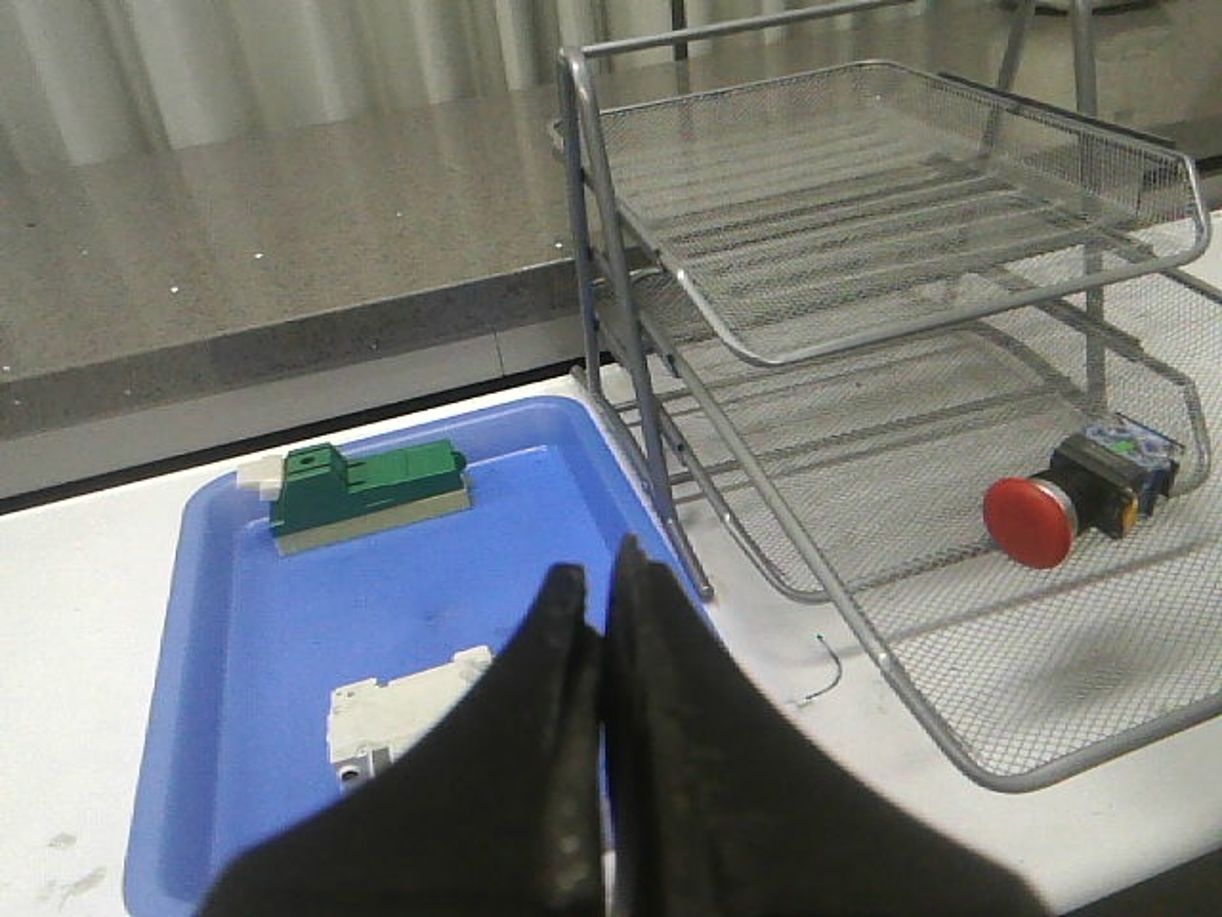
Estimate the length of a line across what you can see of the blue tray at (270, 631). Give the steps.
True span ≈ 30.5 cm
Edges: (148, 733), (593, 423)
Span in pixels = √((593 - 148)² + (733 - 423)²) = 542 px
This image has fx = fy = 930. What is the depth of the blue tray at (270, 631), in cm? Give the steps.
Depth = focal length · true span / span in pixels = 930 · 30.5 / 542 = 52.3 cm
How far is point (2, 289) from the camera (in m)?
0.783
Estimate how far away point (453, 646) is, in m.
0.492
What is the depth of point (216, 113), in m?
1.172
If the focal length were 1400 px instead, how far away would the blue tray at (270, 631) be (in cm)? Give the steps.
Depth = focal length · true span / span in pixels = 1400 · 30.5 / 542 = 78.8 cm
